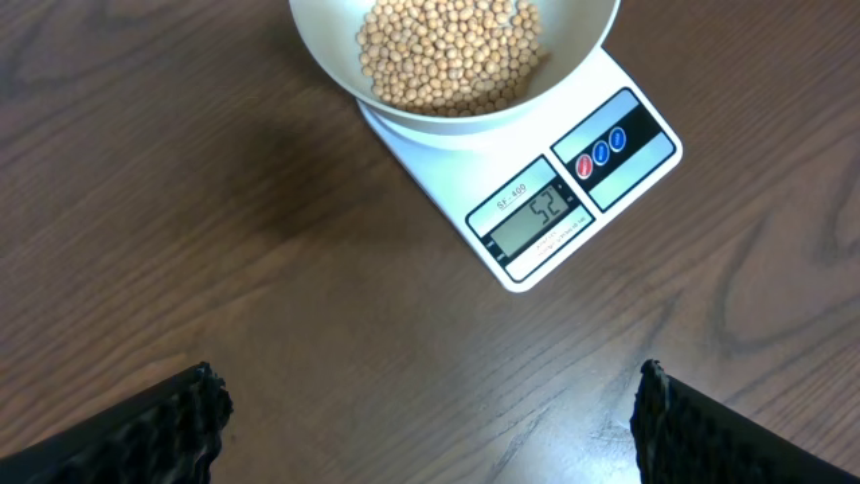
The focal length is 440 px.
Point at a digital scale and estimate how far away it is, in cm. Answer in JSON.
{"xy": [530, 182], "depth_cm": 28.6}
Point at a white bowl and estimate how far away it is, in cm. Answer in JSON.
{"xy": [578, 39], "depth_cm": 23.5}
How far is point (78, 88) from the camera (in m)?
0.327
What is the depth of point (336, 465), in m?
0.286
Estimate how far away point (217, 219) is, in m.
0.309
